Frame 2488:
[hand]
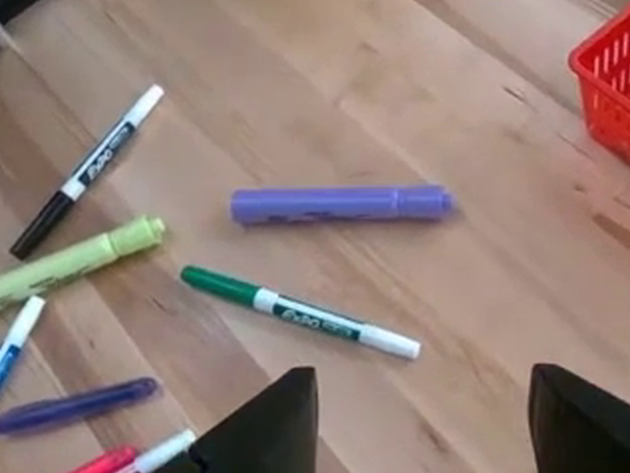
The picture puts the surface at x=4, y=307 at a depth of 0.382 m.
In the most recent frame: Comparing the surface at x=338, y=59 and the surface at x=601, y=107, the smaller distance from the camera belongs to the surface at x=601, y=107.
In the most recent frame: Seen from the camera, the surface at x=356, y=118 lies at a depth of 0.393 m.
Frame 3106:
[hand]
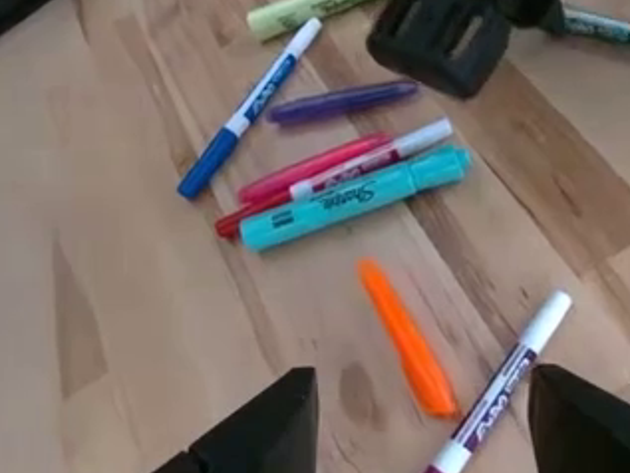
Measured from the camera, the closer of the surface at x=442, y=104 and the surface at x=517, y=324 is the surface at x=517, y=324.
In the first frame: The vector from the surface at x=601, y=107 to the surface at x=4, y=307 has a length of 0.345 m.
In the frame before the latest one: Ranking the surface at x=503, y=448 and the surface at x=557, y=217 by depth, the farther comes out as the surface at x=557, y=217.
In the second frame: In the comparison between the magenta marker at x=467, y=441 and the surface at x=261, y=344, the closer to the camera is the magenta marker at x=467, y=441.
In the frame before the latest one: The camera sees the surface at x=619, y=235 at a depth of 0.323 m.
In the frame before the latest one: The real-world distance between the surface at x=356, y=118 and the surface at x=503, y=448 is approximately 0.208 m.
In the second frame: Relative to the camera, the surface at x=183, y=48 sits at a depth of 0.462 m.
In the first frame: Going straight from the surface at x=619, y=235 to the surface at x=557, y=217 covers 0.033 m.
